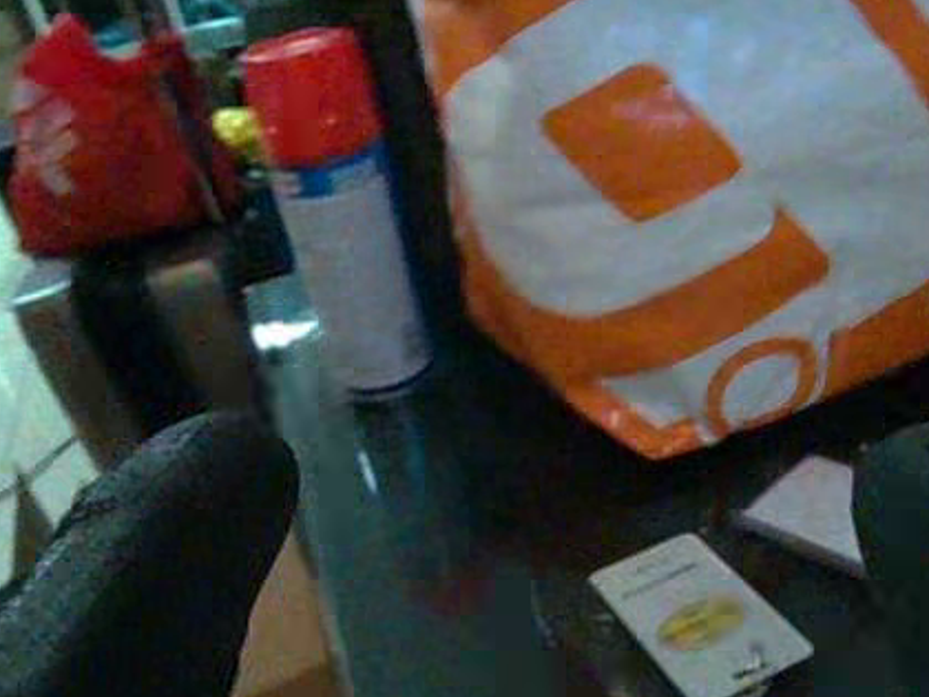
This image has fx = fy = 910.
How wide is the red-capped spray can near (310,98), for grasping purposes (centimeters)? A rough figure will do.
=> 6cm
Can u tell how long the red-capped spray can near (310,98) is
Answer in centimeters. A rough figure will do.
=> 19cm
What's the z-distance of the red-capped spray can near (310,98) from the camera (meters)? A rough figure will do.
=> 0.42m
